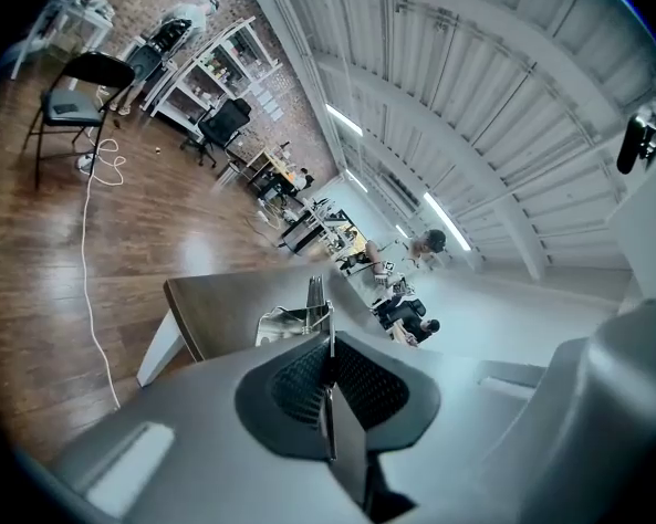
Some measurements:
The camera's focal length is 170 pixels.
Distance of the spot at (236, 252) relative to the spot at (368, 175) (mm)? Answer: 4870 millimeters
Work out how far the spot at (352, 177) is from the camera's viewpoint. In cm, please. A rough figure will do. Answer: 509 centimeters
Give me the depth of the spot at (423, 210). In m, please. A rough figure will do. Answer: 4.13 meters
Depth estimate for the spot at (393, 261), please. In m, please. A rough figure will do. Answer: 1.27 meters
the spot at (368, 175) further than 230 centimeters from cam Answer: yes
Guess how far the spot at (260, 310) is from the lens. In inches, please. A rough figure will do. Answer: 15 inches
